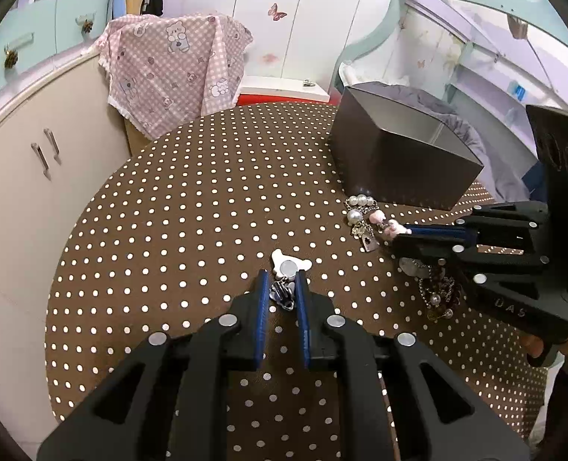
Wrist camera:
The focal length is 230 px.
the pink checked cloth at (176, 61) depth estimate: 60.4 centimetres
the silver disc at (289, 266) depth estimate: 13.2 centimetres
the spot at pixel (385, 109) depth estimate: 20.5 centimetres
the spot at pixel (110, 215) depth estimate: 13.2 centimetres
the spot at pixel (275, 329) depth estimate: 11.3 centimetres
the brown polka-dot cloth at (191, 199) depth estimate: 15.5 centimetres
